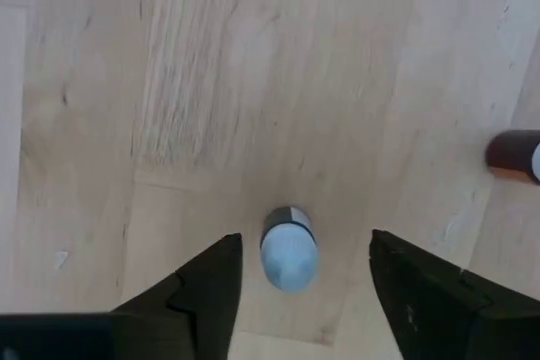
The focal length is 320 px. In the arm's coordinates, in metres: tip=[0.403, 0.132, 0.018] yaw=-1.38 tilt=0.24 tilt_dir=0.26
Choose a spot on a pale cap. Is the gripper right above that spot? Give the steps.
Pale cap: pixel (287, 248)
Spot straight below the gripper: (303, 239)
Gap right in the image ≈ -0.006 m
Gap up in the image ≈ 0.002 m
Image right, in the arm's axes = (cos(yaw), sin(yaw)) = (cos(-1.38), sin(-1.38)) = (0.190, -0.982)
Image up, in the arm's axes = (-sin(yaw), cos(yaw)) = (0.982, 0.190)
Move = gap right * image right + gap up * image up = -0.006 * (0.190, -0.982) + 0.002 * (0.982, 0.190) = (0.001, 0.006) m
Goal = tip + move = (0.403, 0.132) + (0.001, 0.006) = (0.404, 0.138) m
Length of the move = sqrt(0.001^2 + 0.006^2) = 0.006 m
Lined up (within 0.02 m)? 0.006 < 0.02, so yes
